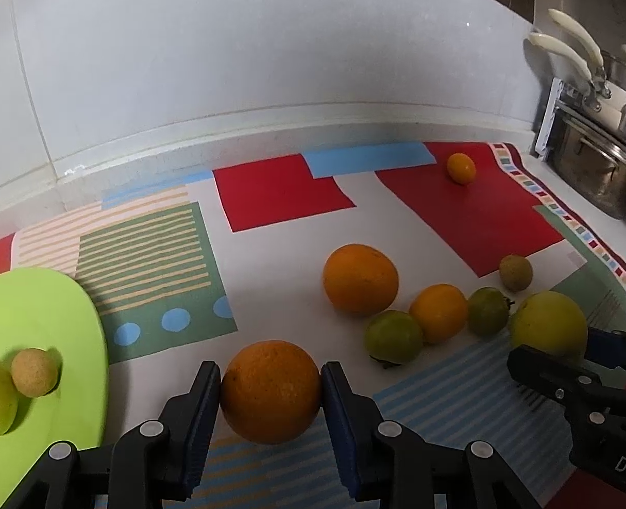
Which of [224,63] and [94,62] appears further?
[224,63]

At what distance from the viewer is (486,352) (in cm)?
16.1

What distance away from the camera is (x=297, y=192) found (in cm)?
26.6

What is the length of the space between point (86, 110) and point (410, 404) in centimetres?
31.7

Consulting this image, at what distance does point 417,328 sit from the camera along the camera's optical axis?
14.7 centimetres

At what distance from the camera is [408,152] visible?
333mm

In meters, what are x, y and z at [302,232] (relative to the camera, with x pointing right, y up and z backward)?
(-0.007, 0.016, -0.232)

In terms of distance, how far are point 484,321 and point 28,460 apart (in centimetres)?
25.7

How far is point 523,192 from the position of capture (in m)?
0.333

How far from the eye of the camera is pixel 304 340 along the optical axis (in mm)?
162

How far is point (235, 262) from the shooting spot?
0.666 ft

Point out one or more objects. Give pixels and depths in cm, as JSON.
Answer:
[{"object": "green plate", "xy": [32, 299], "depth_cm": 14.5}]

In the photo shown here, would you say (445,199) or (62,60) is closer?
(62,60)

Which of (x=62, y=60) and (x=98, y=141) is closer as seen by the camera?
(x=62, y=60)

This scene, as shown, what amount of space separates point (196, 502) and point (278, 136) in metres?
0.289

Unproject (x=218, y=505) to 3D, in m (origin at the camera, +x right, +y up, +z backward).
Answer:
(-0.035, -0.101, -0.094)

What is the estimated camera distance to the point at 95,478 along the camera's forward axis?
0.160 ft
